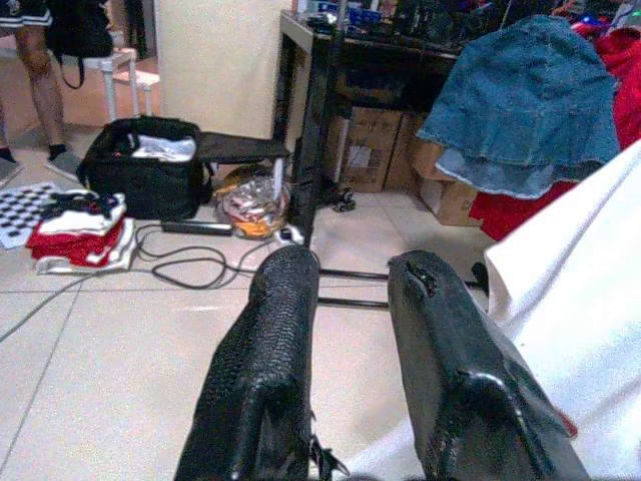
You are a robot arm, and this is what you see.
Is the distance from the camera to the spot at x=292, y=15 greater than the distance to the spot at x=580, y=207? Return a boolean.
true
Is the distance from the camera to the spot at x=249, y=186 greater than the distance to the spot at x=28, y=407? Return a boolean.
true
Is the distance from the camera to the spot at x=96, y=330 greater than the distance to the spot at x=247, y=173? Return a boolean.
false
How far from the camera would you say the spot at x=86, y=326 is (centimeters)? Round it. Digits only.
104
Roughly how far is the spot at x=28, y=407 from the spot at x=580, y=207 in the actual scene (centimeters)? Round it. Digits only.
107
Q: distance between the spot at x=249, y=186 and the spot at x=247, y=173 (centimeters)? Round it. Digits only.
11
